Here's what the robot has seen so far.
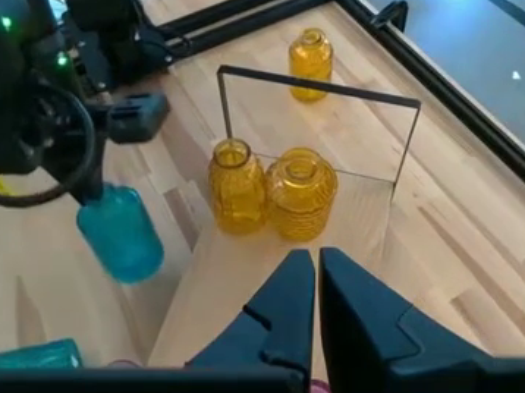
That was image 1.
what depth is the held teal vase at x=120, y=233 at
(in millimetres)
443 mm.
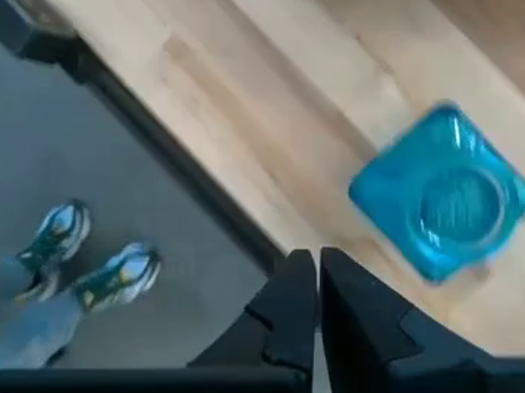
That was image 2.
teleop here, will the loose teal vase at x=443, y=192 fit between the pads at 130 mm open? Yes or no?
Yes.
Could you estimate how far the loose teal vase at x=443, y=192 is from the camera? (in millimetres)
206 mm.
